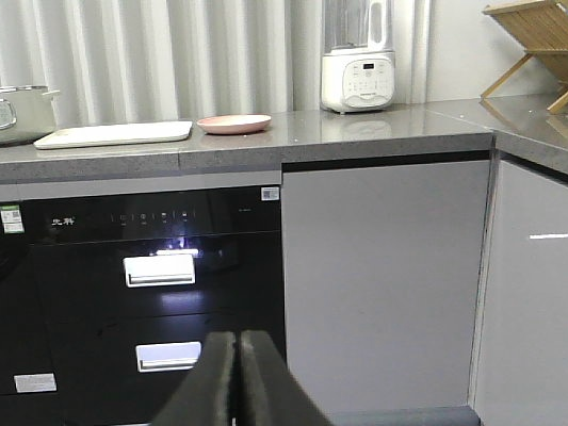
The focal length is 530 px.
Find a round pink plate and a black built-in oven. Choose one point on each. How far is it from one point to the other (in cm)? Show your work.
Round pink plate: pixel (207, 125), depth ≈ 134.1 cm
Black built-in oven: pixel (143, 274), depth ≈ 126.6 cm
Gap in the image plane ≈ 40.1 cm
Depth gap = 134.1 − 126.6 = 7.5 cm
Straight-line distance = √(gap in the image plane² + depth gap²) = √(40.1² + 7.5²) = 40.8 cm
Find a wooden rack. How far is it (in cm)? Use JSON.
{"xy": [545, 26], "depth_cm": 136.2}
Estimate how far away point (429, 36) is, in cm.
165.2
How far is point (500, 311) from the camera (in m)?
1.179
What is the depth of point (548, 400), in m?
1.010
